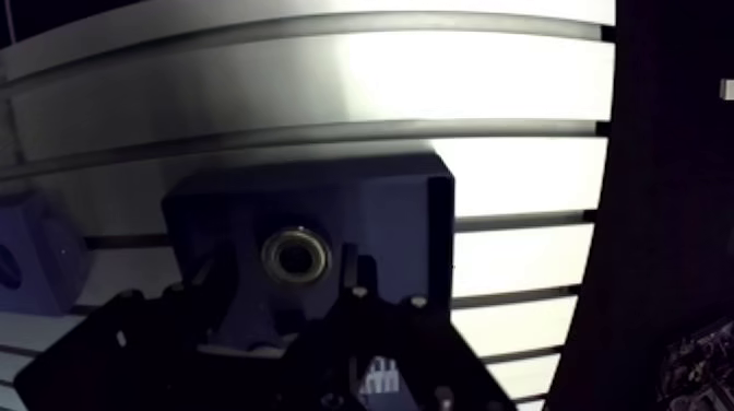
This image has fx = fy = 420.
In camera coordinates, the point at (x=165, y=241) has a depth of 21 centimetres.
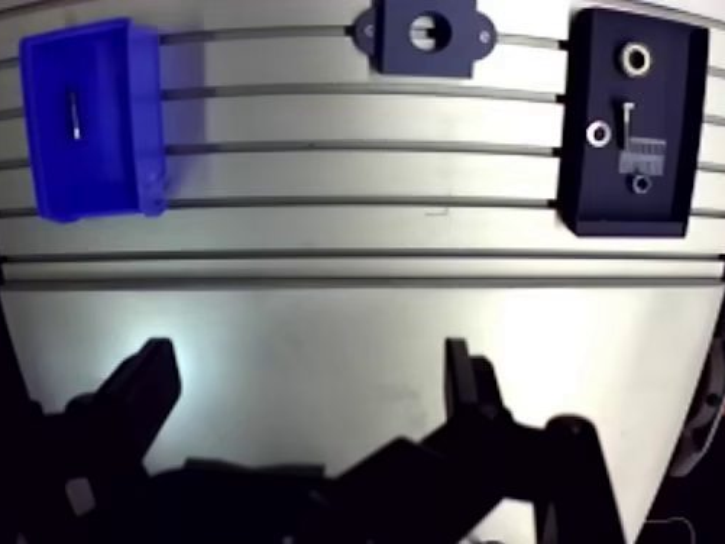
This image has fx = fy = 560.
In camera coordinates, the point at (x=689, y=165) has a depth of 46 centimetres.
